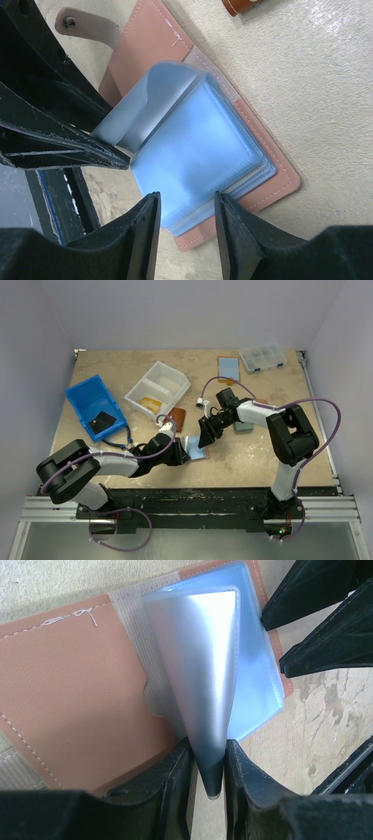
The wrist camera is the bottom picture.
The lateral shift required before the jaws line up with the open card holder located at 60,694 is 2.5 inches to the left.
